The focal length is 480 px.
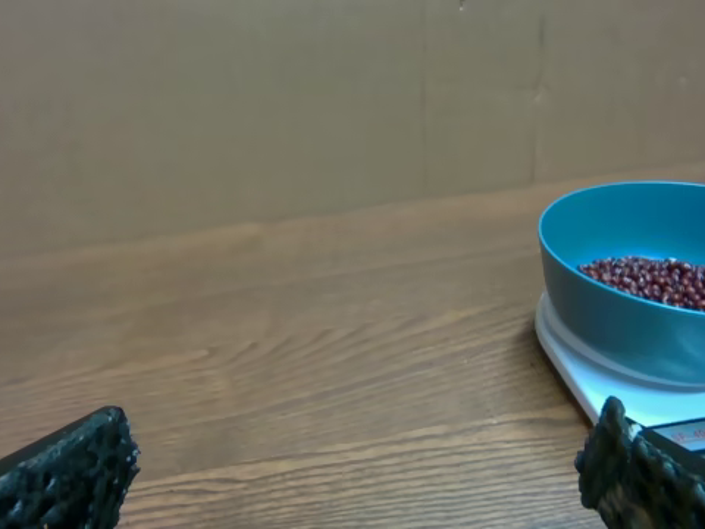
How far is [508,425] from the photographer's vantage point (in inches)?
11.67

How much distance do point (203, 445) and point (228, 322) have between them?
136 mm

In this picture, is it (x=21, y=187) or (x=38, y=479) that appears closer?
(x=38, y=479)

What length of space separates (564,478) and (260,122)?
473 mm

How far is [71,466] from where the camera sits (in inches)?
3.06

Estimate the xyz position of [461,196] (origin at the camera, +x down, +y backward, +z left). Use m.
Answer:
(-0.089, -0.617, -0.142)

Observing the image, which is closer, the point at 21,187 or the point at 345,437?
the point at 345,437

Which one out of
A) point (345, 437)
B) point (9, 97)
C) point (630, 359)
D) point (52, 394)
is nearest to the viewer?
point (630, 359)

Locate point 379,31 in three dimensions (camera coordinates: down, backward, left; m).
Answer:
(-0.260, -0.531, -0.031)

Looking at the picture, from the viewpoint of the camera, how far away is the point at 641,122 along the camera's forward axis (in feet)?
2.019

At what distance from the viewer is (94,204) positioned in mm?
587

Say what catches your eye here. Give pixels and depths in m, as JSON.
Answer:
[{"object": "plain tan wall", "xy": [221, 119], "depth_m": 0.556}]

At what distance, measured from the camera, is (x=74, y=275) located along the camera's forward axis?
0.542m

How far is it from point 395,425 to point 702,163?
1.973 ft

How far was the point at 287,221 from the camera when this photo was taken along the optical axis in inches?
23.99

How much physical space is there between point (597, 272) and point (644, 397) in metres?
0.097

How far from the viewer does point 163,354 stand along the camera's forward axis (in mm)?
398

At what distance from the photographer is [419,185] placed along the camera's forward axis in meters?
0.623
